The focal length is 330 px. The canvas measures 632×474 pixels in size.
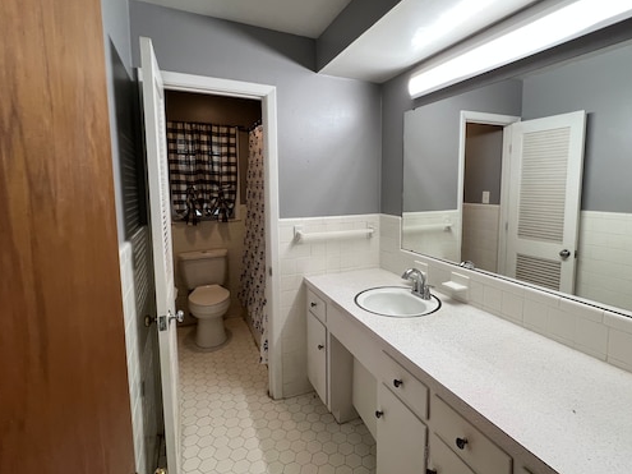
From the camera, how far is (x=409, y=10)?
120 cm

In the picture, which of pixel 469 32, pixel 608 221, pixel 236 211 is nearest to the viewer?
pixel 608 221

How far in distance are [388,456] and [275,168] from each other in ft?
5.06

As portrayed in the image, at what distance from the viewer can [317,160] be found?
208cm

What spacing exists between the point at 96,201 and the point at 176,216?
2.83m

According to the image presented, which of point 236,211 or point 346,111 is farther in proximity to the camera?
point 236,211

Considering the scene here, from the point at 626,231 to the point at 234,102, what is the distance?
3.25m

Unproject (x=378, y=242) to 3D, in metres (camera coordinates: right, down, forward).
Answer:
(0.46, 0.03, 2.30)

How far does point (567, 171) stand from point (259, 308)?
2250 mm

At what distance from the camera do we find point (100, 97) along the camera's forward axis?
606 mm

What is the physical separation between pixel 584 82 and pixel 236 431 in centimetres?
235

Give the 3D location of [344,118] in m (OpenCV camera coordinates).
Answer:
(0.20, -0.79, 2.10)

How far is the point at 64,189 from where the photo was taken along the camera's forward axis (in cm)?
46

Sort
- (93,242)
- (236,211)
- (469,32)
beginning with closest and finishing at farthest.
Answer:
(93,242) < (469,32) < (236,211)

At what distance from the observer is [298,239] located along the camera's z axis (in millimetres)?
2096

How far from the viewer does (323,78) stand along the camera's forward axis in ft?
6.63

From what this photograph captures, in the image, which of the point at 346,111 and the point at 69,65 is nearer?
the point at 69,65

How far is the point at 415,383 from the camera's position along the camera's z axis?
1105 mm

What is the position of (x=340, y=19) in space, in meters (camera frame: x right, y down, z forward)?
(0.13, -1.13, 1.63)

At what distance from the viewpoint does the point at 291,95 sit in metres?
1.97

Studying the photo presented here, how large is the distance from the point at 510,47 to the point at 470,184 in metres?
0.65

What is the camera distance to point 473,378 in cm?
97
